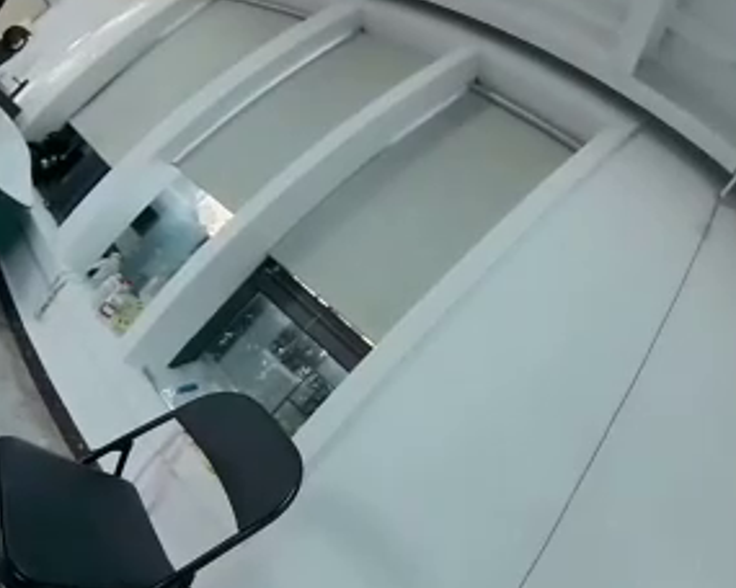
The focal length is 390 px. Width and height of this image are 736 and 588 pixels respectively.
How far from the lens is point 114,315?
5.674 feet

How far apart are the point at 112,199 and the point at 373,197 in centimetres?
140.5

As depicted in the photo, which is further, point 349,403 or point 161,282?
point 161,282

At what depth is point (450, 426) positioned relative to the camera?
115.2 cm

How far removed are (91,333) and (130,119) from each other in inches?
71.17

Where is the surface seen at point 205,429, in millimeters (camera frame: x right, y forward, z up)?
(-417, 928, -316)

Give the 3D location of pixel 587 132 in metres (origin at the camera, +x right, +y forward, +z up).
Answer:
(1.013, 1.752, 0.846)

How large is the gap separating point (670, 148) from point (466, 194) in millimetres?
995

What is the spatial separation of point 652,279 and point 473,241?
0.728 m

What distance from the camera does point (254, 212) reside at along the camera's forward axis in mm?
1680

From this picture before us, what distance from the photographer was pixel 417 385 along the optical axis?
1241 mm

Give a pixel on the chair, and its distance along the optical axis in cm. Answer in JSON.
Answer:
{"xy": [109, 532], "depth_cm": 68.2}

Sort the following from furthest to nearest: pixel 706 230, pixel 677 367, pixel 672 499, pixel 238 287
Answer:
pixel 238 287 → pixel 706 230 → pixel 677 367 → pixel 672 499

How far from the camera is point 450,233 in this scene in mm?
1680

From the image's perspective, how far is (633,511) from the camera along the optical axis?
887 mm

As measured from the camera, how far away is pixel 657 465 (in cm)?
93.6

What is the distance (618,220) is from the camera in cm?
138.5

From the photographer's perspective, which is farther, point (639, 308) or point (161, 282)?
point (161, 282)
